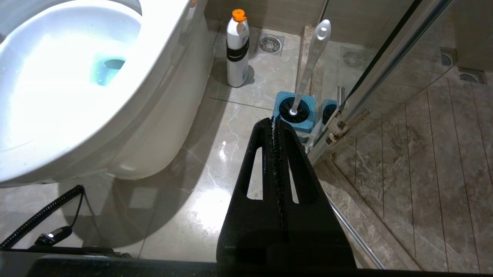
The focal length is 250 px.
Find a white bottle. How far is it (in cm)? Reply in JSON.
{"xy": [237, 50], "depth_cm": 70.0}
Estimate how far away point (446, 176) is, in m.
0.738
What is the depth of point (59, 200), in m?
0.676
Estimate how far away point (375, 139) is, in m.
0.787
